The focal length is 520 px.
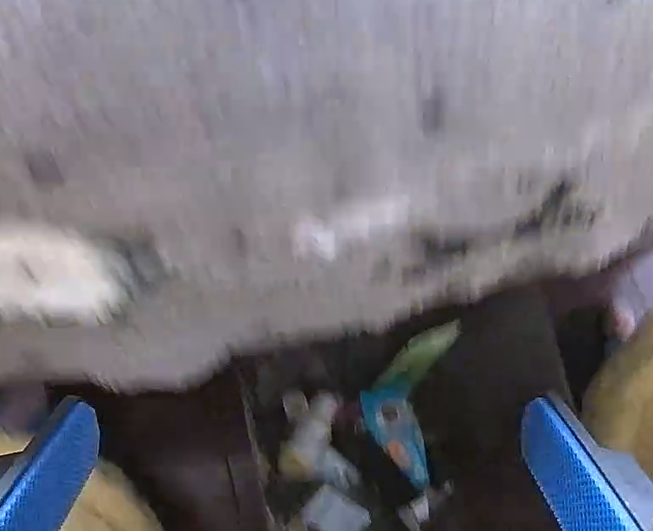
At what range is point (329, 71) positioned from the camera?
11.5 cm

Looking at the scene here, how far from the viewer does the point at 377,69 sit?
11.8 cm

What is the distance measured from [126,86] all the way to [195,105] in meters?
0.017

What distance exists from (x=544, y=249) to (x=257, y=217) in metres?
0.152

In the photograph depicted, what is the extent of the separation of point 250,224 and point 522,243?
0.133 metres

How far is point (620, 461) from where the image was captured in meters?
0.081

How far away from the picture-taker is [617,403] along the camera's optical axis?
387 millimetres

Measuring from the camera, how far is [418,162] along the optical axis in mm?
152

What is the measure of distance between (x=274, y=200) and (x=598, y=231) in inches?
6.72

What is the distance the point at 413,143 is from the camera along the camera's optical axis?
0.468 ft

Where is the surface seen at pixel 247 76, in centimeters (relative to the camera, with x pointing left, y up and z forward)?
(1.7, 4.2, 10.9)

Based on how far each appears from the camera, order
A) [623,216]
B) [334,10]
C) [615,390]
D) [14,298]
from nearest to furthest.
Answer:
[334,10], [14,298], [623,216], [615,390]

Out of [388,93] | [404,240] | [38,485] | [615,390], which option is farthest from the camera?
[615,390]

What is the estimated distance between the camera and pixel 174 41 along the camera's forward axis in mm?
98

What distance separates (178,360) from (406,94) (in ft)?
0.491

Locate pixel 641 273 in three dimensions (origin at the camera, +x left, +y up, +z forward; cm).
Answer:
(-40.1, -1.2, 58.1)

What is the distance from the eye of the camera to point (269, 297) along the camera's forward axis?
198 mm

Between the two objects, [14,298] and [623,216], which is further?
[623,216]

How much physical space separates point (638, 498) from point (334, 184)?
0.112 m

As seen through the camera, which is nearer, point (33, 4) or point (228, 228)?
point (33, 4)

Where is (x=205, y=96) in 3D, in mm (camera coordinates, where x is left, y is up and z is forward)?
(27, 38, 110)

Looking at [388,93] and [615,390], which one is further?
[615,390]

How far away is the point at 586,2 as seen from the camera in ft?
0.382
